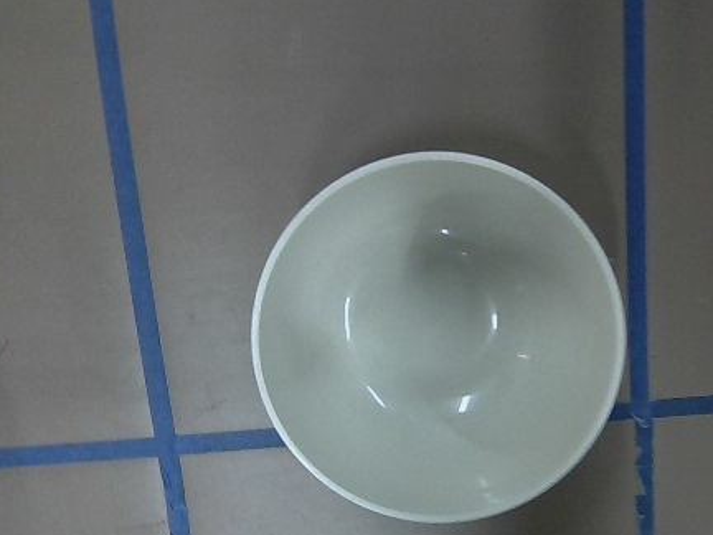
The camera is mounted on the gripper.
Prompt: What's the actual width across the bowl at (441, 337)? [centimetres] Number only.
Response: 13.7

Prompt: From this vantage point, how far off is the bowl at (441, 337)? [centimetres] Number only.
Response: 30.4

